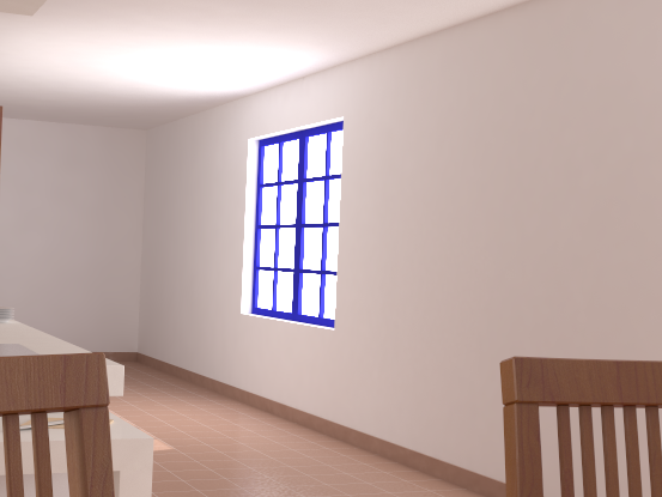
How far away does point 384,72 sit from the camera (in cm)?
667

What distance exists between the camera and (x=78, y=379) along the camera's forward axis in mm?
1065

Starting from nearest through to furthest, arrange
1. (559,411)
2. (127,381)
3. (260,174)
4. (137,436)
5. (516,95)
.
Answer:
(559,411) < (137,436) < (516,95) < (260,174) < (127,381)

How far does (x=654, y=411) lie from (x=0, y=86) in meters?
8.09

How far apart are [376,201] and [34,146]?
540cm

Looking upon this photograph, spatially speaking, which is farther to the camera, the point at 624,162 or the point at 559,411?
the point at 624,162

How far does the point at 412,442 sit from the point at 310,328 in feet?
5.06

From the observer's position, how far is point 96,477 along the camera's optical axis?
1.06 meters

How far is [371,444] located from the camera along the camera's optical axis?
259 inches

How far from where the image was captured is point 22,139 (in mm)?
10795

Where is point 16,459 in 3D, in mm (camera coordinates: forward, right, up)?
(1017, -308, -207)

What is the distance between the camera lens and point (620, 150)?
4.74m

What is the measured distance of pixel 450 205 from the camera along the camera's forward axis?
19.4ft

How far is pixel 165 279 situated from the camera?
34.6ft

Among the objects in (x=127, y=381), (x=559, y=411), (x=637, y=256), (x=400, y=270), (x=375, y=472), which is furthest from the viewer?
(x=127, y=381)

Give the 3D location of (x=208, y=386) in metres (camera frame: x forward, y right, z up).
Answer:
(9.26, -1.07, -1.21)

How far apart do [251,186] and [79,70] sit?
1739 millimetres

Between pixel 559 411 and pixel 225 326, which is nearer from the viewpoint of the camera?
pixel 559 411

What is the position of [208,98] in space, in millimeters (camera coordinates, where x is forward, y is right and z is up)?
(8954, -1034, 1264)

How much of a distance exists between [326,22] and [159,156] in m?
5.25

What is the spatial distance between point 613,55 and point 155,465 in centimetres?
317

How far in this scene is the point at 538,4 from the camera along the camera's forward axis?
5314mm
